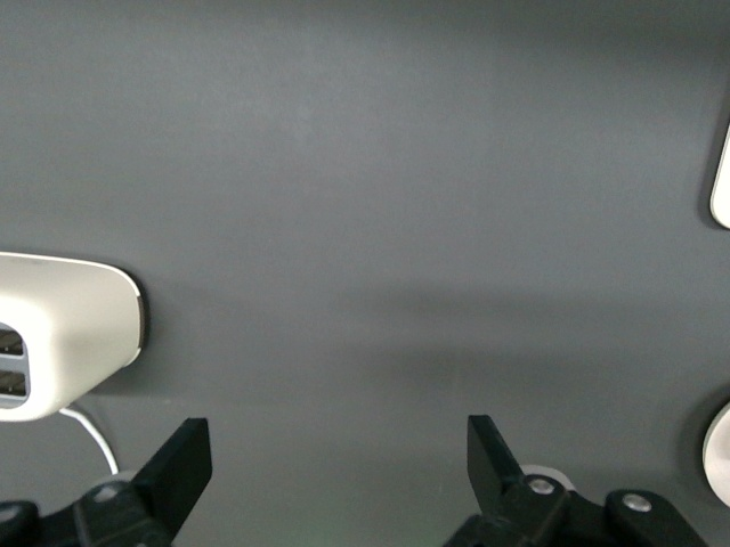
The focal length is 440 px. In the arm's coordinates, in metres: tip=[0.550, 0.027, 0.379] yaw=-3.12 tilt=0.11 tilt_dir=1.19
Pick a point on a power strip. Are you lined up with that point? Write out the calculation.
Power strip: pixel (64, 331)
Spot straight below the gripper: (373, 270)
Offset right in the picture ≈ -0.291 m
Offset up in the picture ≈ -0.029 m
Picture right, in the arm's axes = (cos(yaw), sin(yaw)) = (cos(-3.12), sin(-3.12)) = (-1.000, -0.022)
Picture up, in the arm's axes = (-sin(yaw), cos(yaw)) = (0.022, -1.000)
Move = offset right × picture right + offset up × picture up = -0.291 × (-1.000, -0.022) + (-0.029) × (0.022, -1.000) = (0.290, 0.035) m
Goal = tip + move = (0.550, 0.027) + (0.290, 0.035) = (0.840, 0.062) m
Distance to move = √(0.290² + 0.035²) = 0.292 m
Lined up (within 0.02 m)? 0.292 ≥ 0.02, so no
